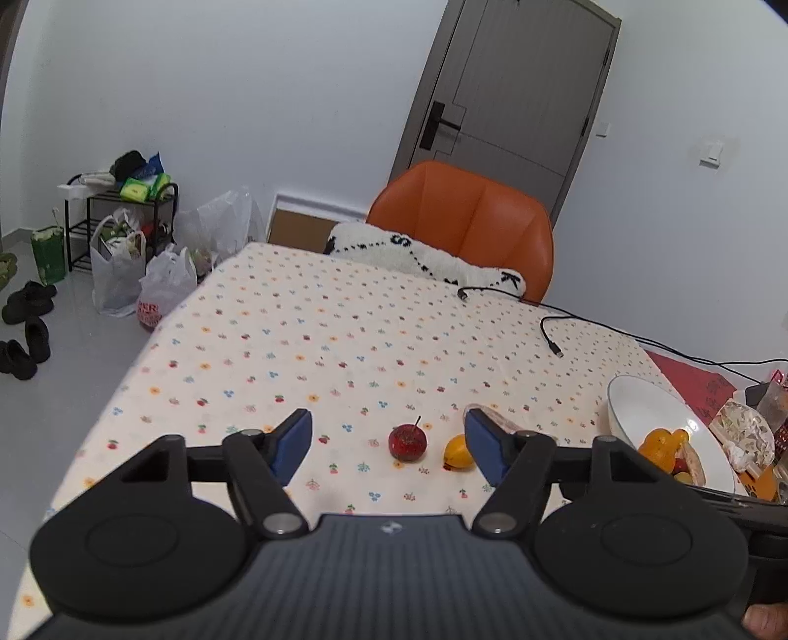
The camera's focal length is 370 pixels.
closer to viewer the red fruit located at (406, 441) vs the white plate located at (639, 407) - The red fruit.
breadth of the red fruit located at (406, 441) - 2.6 centimeters.
